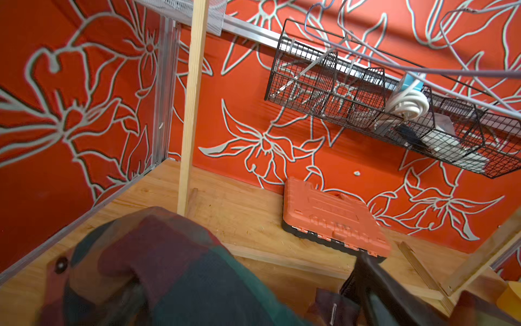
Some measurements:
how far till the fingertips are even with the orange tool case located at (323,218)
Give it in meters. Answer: Around 0.276 meters to go.
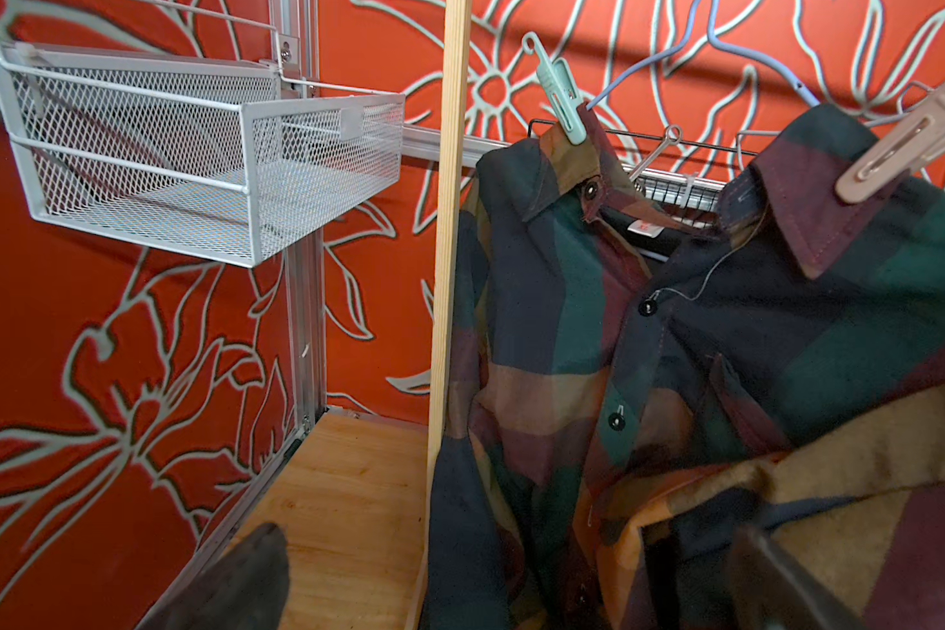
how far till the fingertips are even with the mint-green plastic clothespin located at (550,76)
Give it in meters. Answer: Around 0.281 meters to go.
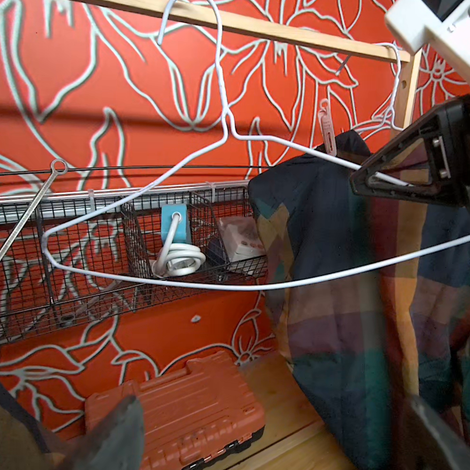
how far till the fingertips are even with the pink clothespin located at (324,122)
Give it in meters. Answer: Around 0.353 meters to go.
